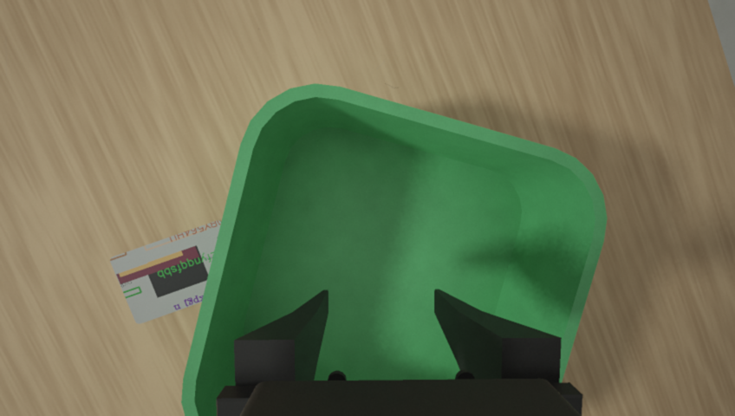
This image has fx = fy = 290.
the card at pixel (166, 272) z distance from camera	219 millimeters
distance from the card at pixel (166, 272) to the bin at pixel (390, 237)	169 millimeters
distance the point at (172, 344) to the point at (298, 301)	101 millimeters
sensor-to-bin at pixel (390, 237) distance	224 millimeters
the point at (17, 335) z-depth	217 millimeters
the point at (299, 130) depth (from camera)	199 millimeters
